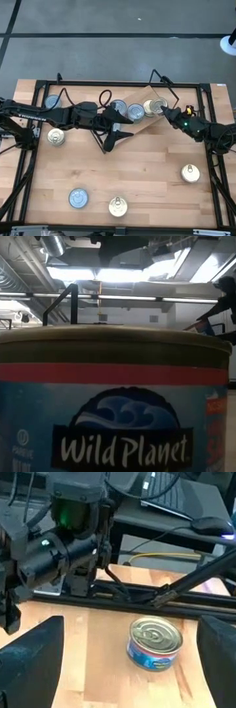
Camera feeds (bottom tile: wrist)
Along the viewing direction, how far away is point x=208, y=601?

The depth is 65.4 centimetres.

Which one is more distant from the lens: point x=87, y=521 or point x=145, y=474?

Point x=145, y=474 sits farther back.

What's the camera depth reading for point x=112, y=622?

Somewhere near 56.4 centimetres.

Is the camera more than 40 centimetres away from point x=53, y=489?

No.

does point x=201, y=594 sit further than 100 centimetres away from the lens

No.

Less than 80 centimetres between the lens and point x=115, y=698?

Yes.

